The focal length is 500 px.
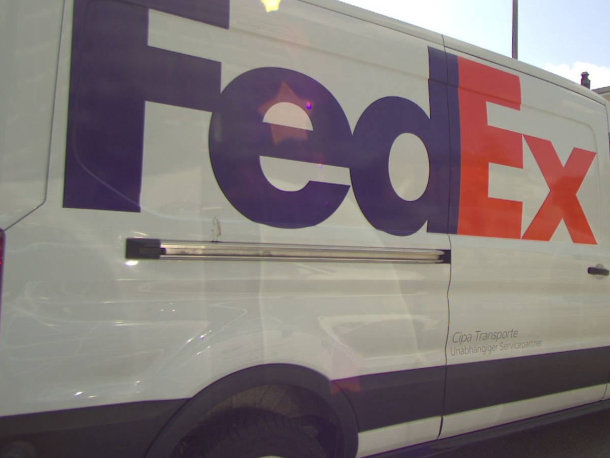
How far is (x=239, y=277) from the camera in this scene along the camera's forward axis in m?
1.91

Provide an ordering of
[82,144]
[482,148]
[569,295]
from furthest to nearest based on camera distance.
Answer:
[569,295] > [482,148] > [82,144]

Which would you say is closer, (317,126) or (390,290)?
(317,126)

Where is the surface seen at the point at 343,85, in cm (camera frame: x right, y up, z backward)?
(17, 60, -217)

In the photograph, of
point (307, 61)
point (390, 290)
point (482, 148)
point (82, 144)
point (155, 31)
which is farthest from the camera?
point (482, 148)

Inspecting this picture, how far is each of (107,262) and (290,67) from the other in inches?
40.1

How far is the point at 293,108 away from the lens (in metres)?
2.06

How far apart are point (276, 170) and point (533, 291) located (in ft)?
5.72

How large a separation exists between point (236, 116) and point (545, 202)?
194 cm

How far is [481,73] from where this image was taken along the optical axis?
263 centimetres

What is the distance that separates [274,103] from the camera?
1.99 m

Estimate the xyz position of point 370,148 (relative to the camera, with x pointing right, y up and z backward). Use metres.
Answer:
(0.29, 0.34, -2.20)

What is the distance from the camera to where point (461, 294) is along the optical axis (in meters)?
2.50

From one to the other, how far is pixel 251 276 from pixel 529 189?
1.76 meters

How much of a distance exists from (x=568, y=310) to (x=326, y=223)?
1.77 meters

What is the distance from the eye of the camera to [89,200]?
1.69 metres

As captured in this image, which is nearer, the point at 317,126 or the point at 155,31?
the point at 155,31

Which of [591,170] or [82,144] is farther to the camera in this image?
[591,170]

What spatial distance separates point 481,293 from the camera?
2.58 meters

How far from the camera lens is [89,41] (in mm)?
1686

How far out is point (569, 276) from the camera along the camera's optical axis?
2.92 meters

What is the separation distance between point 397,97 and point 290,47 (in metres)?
0.56

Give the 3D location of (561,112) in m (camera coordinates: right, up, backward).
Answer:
(1.58, 0.69, -2.98)
